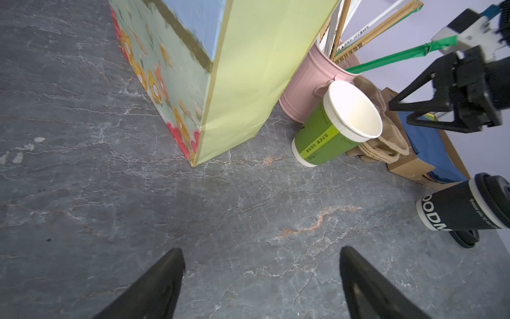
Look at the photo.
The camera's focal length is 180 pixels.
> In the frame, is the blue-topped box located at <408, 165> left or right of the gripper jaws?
right
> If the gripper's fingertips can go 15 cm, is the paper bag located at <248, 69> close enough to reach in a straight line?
yes
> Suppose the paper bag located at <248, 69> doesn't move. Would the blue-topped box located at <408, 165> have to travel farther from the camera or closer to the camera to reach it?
closer
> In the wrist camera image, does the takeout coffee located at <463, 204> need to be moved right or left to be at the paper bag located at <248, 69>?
left
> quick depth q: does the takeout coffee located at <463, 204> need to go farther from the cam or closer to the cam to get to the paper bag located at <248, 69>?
closer
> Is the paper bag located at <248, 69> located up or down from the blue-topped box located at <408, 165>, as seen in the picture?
up
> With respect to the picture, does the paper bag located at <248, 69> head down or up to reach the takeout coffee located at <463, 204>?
down
